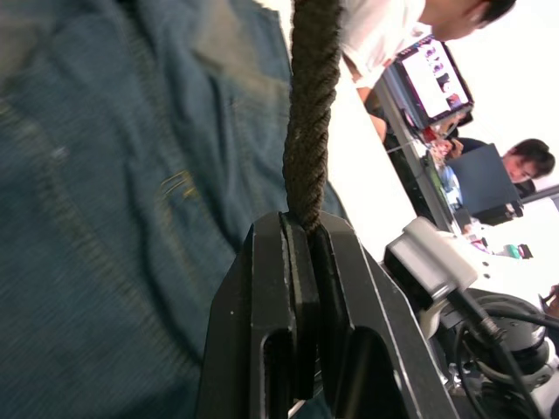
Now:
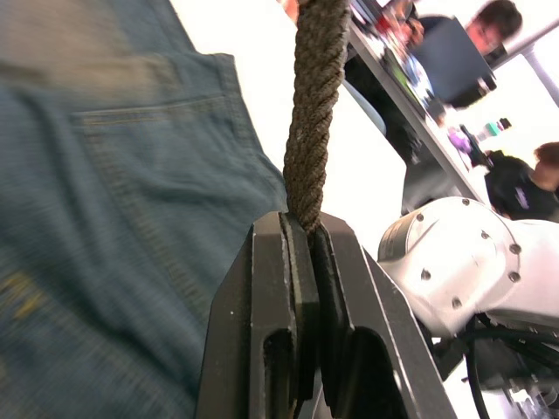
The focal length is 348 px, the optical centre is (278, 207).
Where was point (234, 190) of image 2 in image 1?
hidden
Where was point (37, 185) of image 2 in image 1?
[208, 126]
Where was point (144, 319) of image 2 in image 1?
hidden
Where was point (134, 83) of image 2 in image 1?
[265, 94]
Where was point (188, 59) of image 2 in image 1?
hidden
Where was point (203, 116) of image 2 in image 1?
hidden
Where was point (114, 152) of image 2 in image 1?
[247, 130]
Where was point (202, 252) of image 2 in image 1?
hidden
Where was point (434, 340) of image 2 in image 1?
hidden
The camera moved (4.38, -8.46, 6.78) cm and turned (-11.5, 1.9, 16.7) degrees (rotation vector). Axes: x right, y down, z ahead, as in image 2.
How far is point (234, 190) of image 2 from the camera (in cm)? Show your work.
Same point in image 1: hidden, so can't triangulate
Depth ≈ 30.3 cm
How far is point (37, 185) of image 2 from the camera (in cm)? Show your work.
Same point in image 1: (208, 126)
Lens distortion: small
Corrected for the turn = (208, 126) rotated by (11.5, -1.9, -16.7) degrees = (159, 76)
Disparity in x = 159 - 37 = 122 px
Pixels from centre = 159 - 278 = -119 px
Depth = (focal length * move right - pixels from centre * move ahead) / disparity = (348 * 4.38 - (-119) * 6.78) / 122 = (1524.24 - (-806.82)) / 122 = 2331.06 / 122 = 19.1 cm
